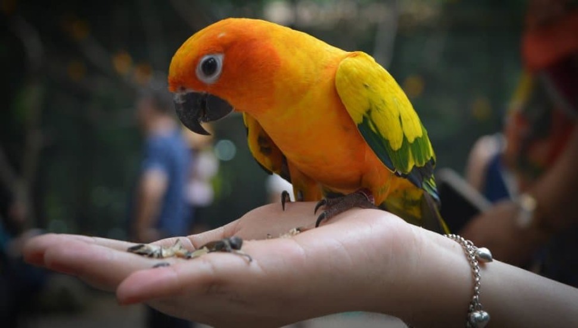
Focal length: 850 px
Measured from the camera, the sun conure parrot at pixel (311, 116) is 496 mm away.
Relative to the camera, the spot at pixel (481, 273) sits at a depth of 454 mm.
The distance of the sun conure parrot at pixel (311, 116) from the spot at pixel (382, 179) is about 67 mm.
